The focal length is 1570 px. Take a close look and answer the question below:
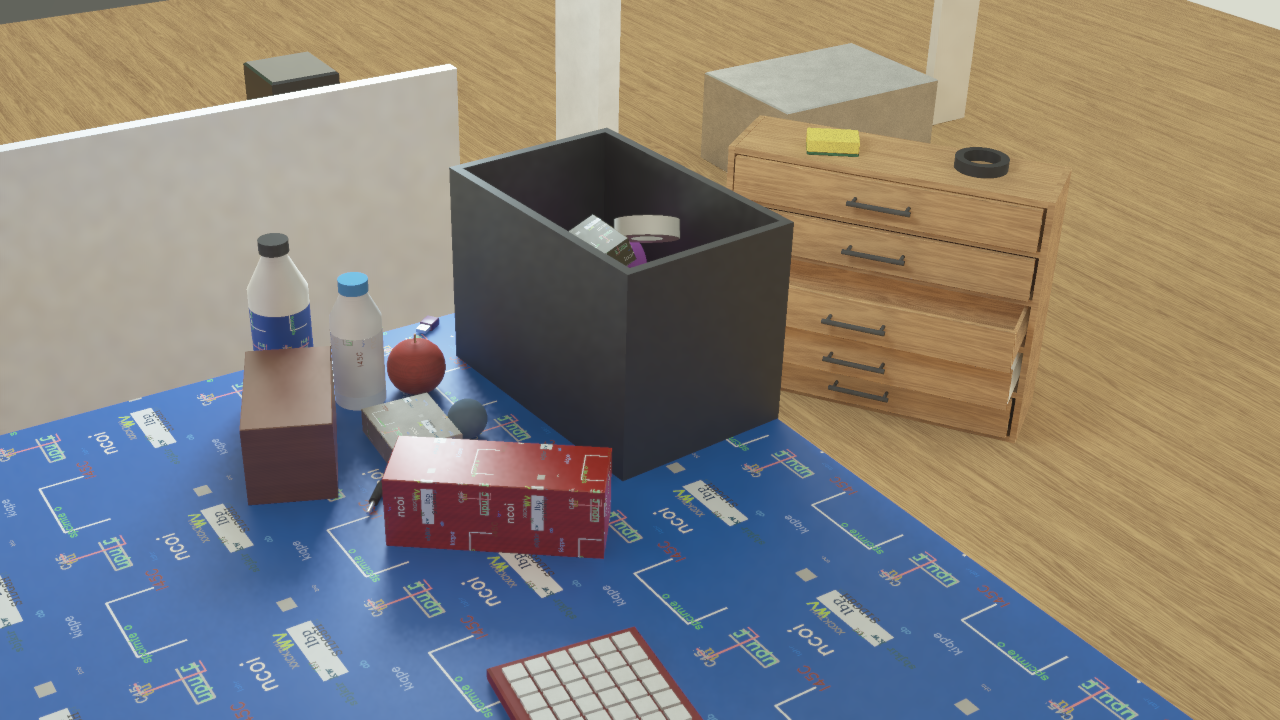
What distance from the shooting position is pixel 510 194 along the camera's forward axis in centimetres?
164.6

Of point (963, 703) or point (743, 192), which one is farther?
point (743, 192)

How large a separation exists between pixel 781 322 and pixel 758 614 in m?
0.34

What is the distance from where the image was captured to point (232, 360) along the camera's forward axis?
2.04 metres

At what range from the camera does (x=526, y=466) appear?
1.39m

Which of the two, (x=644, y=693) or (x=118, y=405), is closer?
(x=644, y=693)

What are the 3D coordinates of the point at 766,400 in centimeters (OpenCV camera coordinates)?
(12.8, 4.1, 158.4)

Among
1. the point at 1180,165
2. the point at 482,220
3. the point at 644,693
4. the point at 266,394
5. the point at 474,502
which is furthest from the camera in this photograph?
the point at 1180,165

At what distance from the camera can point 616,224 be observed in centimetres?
157.8

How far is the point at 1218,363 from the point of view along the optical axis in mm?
3622

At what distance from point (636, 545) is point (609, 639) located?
0.15 metres

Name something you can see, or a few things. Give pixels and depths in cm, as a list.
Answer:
- bottle (357,345): 156.3 cm

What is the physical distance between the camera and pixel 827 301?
317.6 cm

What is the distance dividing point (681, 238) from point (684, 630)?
481mm

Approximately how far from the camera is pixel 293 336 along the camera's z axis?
1.57 m

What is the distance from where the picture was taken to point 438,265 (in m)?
2.16

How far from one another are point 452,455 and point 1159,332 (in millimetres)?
2742

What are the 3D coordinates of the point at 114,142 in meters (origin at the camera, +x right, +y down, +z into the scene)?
(-0.612, -0.254, 1.828)
